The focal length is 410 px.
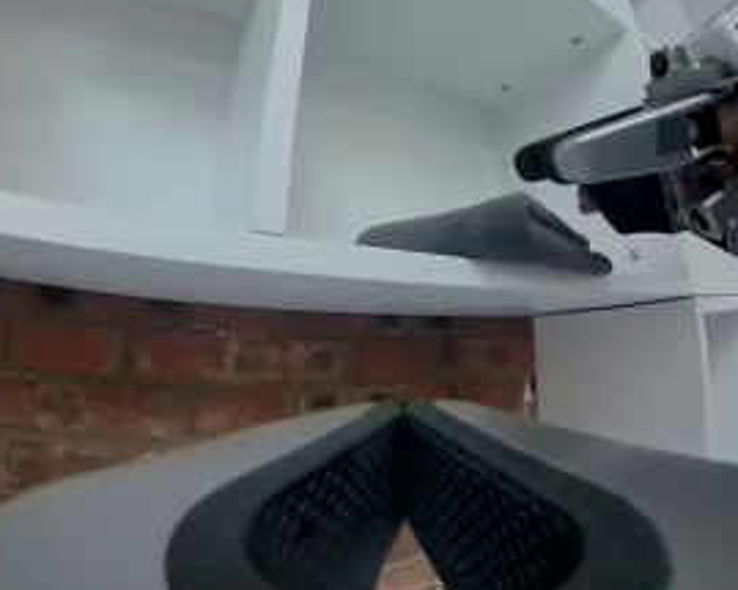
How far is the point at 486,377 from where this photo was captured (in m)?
0.605

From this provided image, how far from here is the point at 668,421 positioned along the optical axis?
36.7cm

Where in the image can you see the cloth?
(484, 234)

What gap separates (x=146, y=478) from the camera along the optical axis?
0.250 ft

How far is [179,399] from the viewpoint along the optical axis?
42.3 centimetres

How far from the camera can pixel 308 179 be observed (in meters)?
0.439

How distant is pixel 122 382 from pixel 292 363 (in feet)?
0.591

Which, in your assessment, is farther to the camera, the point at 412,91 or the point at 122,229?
the point at 412,91

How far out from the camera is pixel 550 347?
0.520 metres

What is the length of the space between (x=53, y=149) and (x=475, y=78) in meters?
0.512

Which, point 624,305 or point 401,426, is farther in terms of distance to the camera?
point 624,305

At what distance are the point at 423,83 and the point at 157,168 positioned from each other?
36.5 centimetres

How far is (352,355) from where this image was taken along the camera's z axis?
51.3 centimetres

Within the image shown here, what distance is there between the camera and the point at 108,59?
13.60 inches

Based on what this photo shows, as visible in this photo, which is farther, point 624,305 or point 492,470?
point 624,305

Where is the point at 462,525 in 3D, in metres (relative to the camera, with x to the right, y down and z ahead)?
(0.021, 0.055, 0.094)

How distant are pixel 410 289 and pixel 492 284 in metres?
0.044

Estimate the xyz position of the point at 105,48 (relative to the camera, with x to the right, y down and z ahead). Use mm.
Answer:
(-281, -240, 344)
